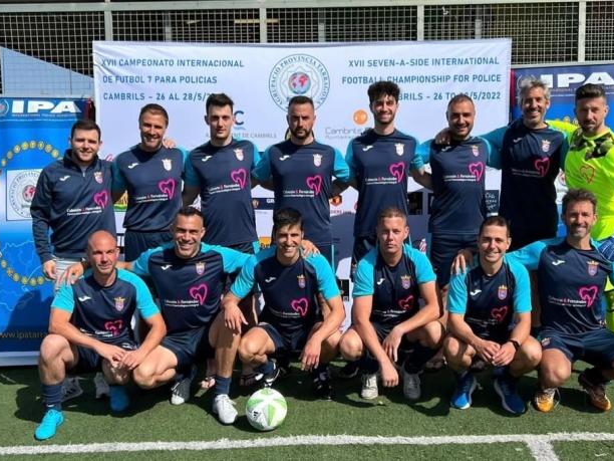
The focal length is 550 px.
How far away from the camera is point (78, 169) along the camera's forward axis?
416cm

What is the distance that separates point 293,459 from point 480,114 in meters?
3.40

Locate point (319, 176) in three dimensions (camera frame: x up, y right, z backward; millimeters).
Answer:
(401, 93, -4097)

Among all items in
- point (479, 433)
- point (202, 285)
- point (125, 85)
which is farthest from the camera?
point (125, 85)

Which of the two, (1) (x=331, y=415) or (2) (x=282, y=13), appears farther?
(2) (x=282, y=13)

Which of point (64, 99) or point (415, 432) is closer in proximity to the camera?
point (415, 432)

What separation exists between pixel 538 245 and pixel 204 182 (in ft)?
7.94

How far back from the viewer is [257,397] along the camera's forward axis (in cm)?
332

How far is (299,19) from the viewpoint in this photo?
206 inches

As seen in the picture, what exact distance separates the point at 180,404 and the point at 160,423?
30 cm

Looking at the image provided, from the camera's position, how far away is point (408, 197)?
16.5 feet

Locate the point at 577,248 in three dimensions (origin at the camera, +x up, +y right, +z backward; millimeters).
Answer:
(-119, 1788, -3613)

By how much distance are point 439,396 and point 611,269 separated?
1414 millimetres

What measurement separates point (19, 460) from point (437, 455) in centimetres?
227

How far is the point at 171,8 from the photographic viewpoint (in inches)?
204

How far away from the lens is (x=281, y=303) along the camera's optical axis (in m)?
3.83

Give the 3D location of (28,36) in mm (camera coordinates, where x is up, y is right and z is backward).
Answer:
(1817, -2611, -5265)

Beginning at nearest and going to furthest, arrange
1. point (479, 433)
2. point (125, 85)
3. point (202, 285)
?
point (479, 433)
point (202, 285)
point (125, 85)

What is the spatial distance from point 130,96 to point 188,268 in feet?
6.51

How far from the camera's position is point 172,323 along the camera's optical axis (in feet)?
12.7

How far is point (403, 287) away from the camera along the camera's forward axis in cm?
379

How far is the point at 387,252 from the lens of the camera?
149 inches

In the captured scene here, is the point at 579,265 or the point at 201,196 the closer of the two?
the point at 579,265
